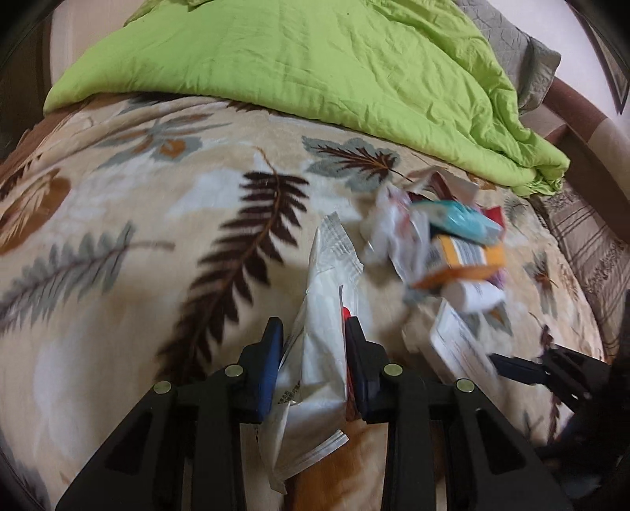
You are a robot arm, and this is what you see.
**What distance is the green duvet at (x=315, y=59) from the camera at, in centimetres? Round it. Just the number.**
27

**what depth is point (x=509, y=168) at
(Unit: centimetres) Round it. Just the number.**
41

**Compute the depth of the white crumpled wrapper at (x=319, y=338) in camera coordinates. (Unit: centimetres) Round it. Just the number.**
9

**please estimate depth for point (x=106, y=278)
(Unit: centimetres) Round it. Just the number.**
11

**what is distance of the leaf-print blanket at (x=118, y=243) to the camera
(Unit: centimetres) Round it. Just the number.**
13

